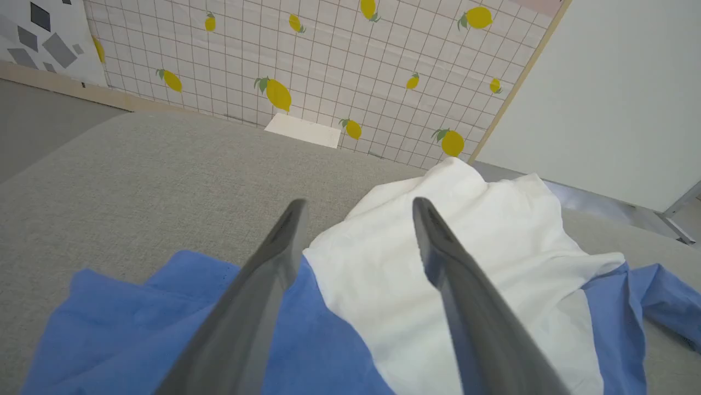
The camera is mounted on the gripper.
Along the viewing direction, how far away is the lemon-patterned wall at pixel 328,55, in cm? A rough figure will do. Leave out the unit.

77

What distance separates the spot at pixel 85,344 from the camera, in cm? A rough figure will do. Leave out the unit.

13

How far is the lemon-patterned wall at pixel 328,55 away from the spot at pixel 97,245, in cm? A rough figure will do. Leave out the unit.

72

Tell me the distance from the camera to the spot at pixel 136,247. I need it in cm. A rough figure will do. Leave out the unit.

22

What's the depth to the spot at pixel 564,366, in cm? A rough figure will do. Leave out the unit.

21

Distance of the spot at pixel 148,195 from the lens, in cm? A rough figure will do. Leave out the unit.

26

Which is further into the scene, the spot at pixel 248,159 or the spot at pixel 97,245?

spot at pixel 248,159

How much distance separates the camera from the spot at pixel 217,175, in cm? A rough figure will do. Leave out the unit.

30

